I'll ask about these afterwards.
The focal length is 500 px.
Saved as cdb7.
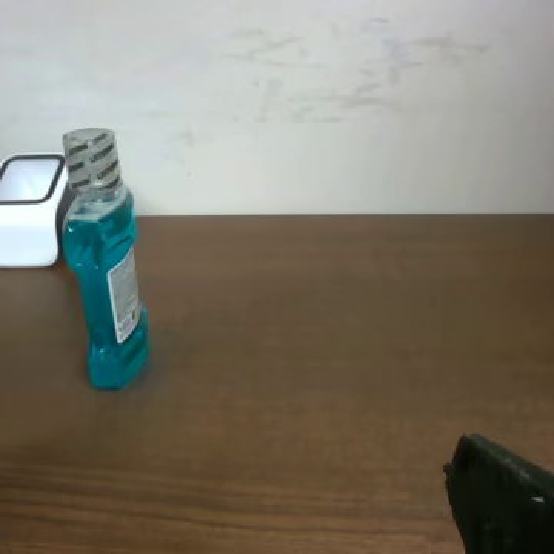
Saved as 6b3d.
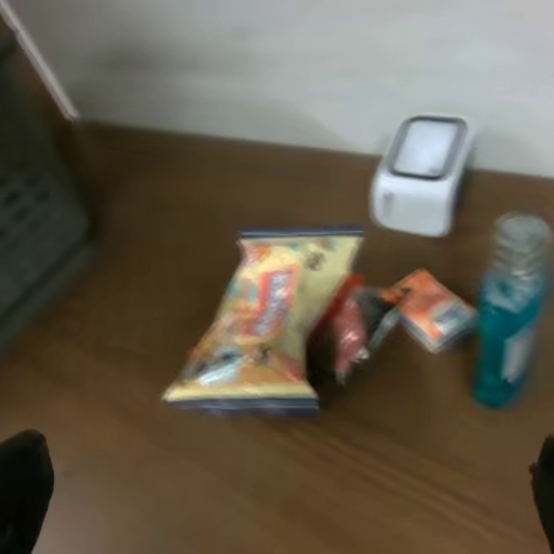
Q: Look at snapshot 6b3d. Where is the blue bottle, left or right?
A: right
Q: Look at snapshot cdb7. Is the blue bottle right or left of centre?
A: left
